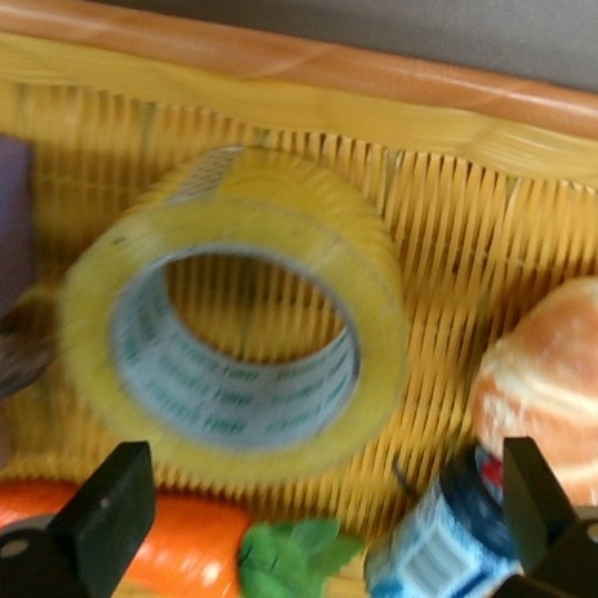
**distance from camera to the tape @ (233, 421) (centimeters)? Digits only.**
21.9

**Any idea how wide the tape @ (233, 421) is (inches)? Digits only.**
4.6

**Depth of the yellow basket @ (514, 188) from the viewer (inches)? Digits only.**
8.4

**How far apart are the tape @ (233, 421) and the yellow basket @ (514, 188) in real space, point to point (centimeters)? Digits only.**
13.3

